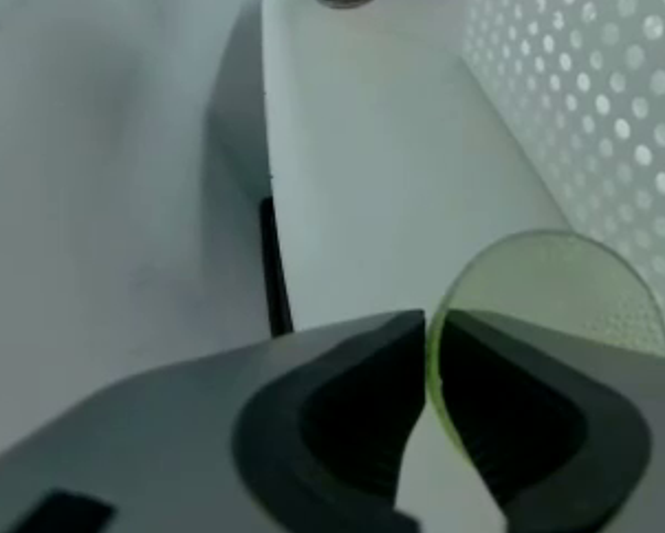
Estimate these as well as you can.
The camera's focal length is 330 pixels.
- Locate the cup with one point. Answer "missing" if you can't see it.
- (x=571, y=291)
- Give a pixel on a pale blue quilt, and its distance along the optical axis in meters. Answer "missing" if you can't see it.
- missing
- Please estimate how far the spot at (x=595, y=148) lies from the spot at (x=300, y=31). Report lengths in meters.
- I'd say 0.284 m.
